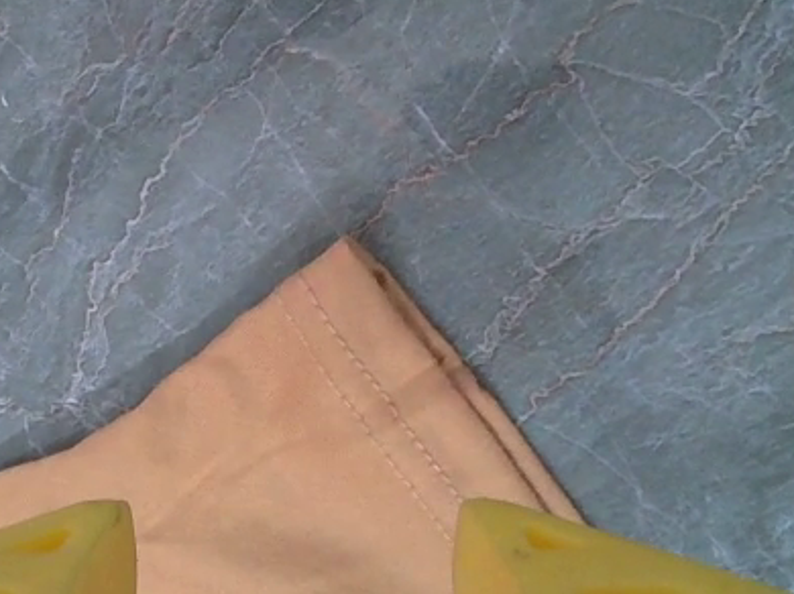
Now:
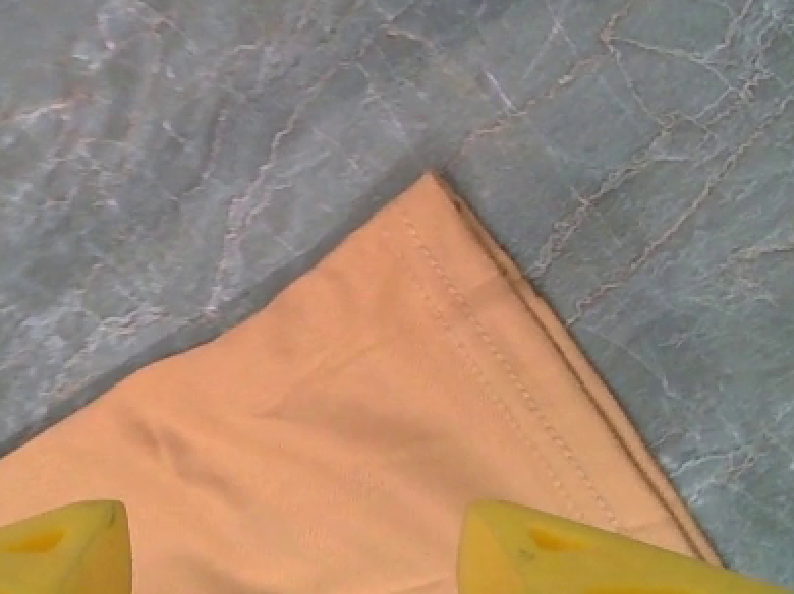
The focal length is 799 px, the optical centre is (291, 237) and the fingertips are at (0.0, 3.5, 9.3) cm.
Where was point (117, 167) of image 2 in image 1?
out of view
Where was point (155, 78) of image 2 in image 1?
out of view
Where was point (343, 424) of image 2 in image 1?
[242, 546]
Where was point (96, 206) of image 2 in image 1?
out of view
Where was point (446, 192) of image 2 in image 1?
[365, 262]
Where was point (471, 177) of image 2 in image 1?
[396, 238]
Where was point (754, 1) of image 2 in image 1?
[753, 16]
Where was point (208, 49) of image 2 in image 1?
[53, 69]
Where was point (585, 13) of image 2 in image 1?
[539, 28]
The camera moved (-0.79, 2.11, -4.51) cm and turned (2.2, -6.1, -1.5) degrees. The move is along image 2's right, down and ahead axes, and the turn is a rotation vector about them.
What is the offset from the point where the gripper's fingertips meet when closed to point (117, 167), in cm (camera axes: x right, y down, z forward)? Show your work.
In image 1: out of view, so can't triangulate
Estimated depth ≈ 22.2 cm
Right of the camera = (x − centre x) × depth ÷ focal length = (117 − 291) × 22.2 ÷ 799 = -4.8 cm
Down from the camera = (y − centre y) × depth ÷ focal length = (167 − 237) × 22.2 ÷ 799 = -1.9 cm
From the fingertips = (right, down, depth) − fingertips = (-4.8, -1.9, 22.2) − (0.0, 3.5, 9.3) = (-4.8, -5.4, 12.9) cm
Would the fingertips close on that exact spot? no
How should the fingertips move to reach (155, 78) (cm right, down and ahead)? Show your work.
In image 1: out of view, so can't triangulate
Estimated depth ≈ 21.6 cm
Right of the camera = (x − centre x) × depth ÷ focal length = (155 − 291) × 21.6 ÷ 799 = -3.7 cm
Down from the camera = (y − centre y) × depth ÷ focal length = (78 − 237) × 21.6 ÷ 799 = -4.3 cm
From the fingertips = (right, down, depth) − fingertips = (-3.7, -4.3, 21.6) − (0.0, 3.5, 9.3) = (-3.7, -7.8, 12.3) cm
Would the fingertips close on that exact spot? no
